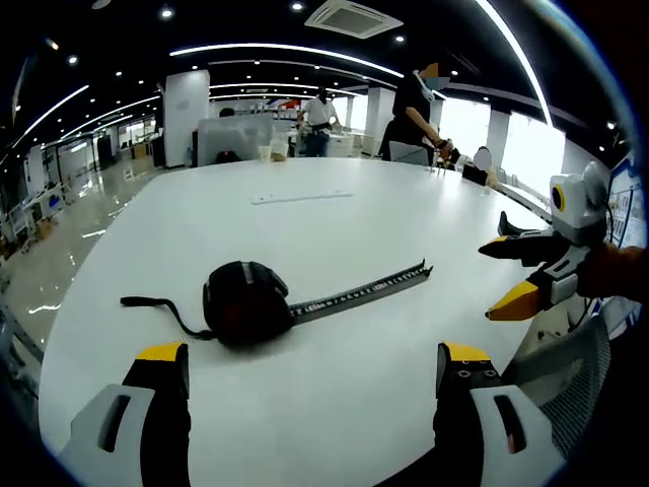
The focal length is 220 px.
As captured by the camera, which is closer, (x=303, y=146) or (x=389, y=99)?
(x=303, y=146)

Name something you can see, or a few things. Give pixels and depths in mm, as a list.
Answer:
- case [248, 300]: 177 mm

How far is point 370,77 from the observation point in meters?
4.21

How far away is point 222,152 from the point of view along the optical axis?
995 mm

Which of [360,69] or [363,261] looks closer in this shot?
[363,261]

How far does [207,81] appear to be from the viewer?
341.1cm

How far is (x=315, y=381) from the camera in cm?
18.4

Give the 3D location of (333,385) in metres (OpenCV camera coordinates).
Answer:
(0.014, 0.138, 0.182)

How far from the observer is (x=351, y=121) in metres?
5.59

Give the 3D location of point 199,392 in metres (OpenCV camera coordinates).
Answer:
(-0.121, 0.146, 0.153)

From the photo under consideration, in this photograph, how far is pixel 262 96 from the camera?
521.6 cm

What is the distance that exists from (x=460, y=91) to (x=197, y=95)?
21.401ft

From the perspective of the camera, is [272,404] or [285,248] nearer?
[272,404]

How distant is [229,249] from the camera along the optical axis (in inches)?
14.05

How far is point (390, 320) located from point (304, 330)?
0.11 m

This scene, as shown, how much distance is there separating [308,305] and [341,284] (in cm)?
6.8

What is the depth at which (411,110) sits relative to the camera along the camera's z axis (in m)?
1.28

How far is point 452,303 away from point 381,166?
3.305 ft
